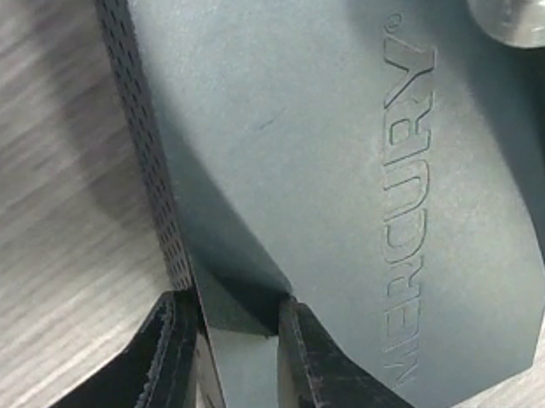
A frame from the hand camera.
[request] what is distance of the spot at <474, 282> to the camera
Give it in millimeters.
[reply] Roughly 175mm.
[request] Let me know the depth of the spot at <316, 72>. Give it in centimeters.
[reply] Roughly 11.8cm.
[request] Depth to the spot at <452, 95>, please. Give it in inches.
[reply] Roughly 5.4in.
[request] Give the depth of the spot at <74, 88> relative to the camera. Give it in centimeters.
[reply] Roughly 12.7cm.
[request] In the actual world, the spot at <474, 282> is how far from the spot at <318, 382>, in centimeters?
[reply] Roughly 9.2cm.
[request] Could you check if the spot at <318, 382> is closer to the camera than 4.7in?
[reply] Yes.
